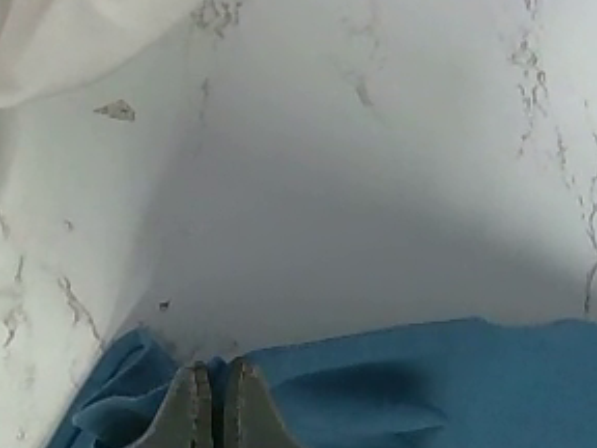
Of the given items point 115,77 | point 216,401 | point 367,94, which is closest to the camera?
point 216,401

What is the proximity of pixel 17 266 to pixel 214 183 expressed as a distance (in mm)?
65

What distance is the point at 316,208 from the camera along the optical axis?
0.262 meters

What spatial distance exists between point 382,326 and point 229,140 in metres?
0.083

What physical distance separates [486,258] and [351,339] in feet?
0.180

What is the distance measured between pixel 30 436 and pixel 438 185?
0.156 m

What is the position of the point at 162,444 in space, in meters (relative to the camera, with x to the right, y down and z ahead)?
(-0.017, 0.028, 0.100)

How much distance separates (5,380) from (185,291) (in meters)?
0.063

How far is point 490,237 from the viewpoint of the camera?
0.926 feet

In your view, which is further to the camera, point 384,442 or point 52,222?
point 384,442

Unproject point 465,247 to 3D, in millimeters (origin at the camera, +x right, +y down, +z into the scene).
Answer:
(56, 8, 280)

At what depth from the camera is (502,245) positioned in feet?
0.932

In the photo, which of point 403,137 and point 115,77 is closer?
point 115,77

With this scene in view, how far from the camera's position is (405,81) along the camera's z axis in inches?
10.32

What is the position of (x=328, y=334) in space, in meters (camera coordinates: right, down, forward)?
(0.010, 0.037, 0.273)

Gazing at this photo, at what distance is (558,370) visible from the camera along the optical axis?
293 millimetres

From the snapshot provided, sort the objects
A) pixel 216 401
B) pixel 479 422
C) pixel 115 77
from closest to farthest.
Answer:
1. pixel 216 401
2. pixel 115 77
3. pixel 479 422

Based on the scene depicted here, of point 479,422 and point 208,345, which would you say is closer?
point 208,345

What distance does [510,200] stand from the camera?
11.07 inches

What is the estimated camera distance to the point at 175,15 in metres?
0.210

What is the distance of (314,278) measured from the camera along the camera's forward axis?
0.267m

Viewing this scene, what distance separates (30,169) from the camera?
235mm

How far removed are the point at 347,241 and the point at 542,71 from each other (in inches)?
3.30
